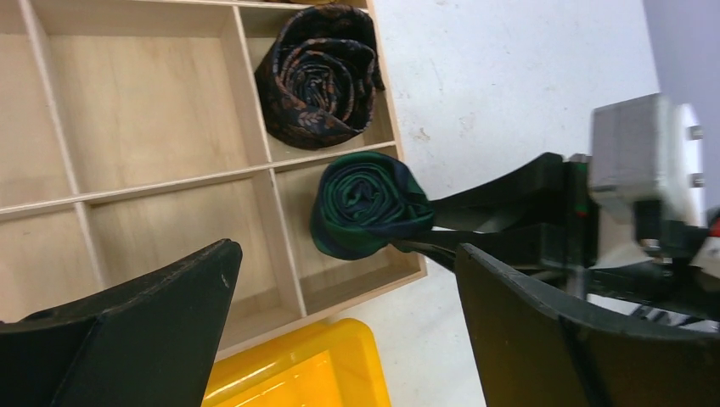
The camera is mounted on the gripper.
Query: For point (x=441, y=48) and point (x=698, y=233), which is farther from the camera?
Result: point (x=441, y=48)
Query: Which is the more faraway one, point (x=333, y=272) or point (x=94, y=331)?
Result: point (x=333, y=272)
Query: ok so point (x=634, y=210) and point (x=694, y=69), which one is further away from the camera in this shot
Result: point (x=694, y=69)
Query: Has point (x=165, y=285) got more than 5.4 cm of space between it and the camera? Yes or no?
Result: yes
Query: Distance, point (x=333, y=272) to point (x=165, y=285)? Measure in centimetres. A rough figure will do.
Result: 23 cm
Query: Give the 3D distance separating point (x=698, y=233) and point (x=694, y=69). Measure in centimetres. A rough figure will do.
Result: 74 cm
